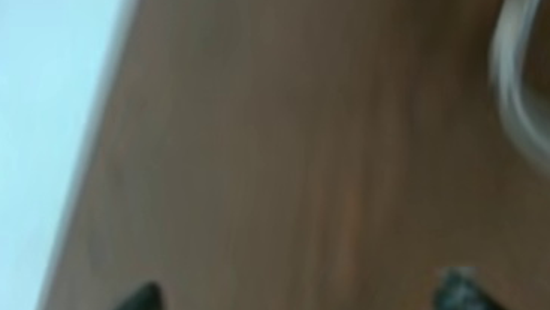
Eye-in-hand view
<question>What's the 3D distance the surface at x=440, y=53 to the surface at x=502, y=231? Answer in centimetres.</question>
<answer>In the real scene, the surface at x=440, y=53 and the surface at x=502, y=231 are separated by 8.8 centimetres, point to point.</answer>
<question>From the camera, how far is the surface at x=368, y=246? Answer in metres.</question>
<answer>The estimated depth of the surface at x=368, y=246 from the camera is 0.254 metres.</answer>
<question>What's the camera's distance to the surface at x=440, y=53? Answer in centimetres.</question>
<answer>The camera is separated from the surface at x=440, y=53 by 23.2 centimetres.</answer>
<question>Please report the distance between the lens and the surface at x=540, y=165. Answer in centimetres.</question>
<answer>In this image, the depth of the surface at x=540, y=165 is roughly 19.7 centimetres.</answer>
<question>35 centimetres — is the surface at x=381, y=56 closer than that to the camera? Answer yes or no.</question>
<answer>yes</answer>
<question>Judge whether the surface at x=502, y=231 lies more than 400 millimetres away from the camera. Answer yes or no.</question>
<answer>no</answer>
